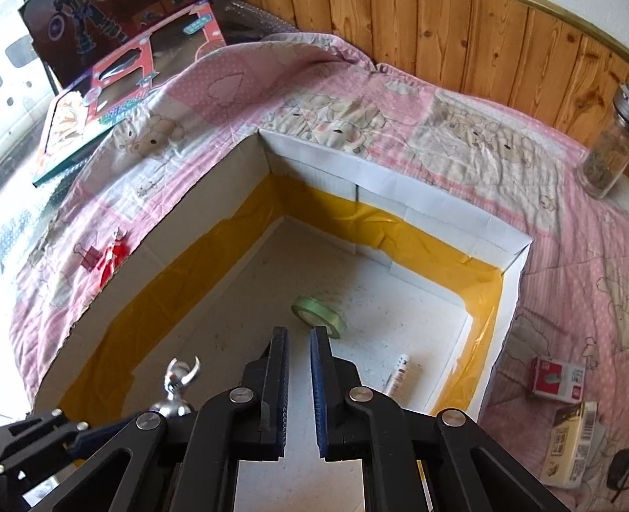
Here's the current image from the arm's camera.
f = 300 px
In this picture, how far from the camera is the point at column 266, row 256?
It's about 30.6 centimeters away.
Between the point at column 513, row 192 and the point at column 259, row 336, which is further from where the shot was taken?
Probably the point at column 513, row 192.
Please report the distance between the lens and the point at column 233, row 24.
I'd say 53.2 centimeters.
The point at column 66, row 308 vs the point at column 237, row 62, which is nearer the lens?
The point at column 66, row 308 is in front.
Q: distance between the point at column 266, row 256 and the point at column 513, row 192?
Estimated: 31.6 centimeters.
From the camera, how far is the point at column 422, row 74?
That's 46.3 centimeters.
